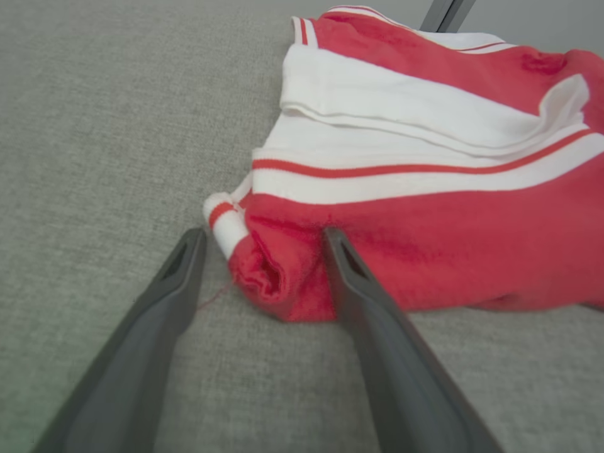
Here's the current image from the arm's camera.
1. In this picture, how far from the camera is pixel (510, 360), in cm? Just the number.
10.0
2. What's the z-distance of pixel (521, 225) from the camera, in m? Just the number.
0.116
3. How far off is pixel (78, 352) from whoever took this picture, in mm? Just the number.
73
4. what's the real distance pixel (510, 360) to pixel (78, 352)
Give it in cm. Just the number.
12.4
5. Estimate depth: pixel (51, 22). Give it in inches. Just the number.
6.0
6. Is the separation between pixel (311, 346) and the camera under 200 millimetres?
Yes.
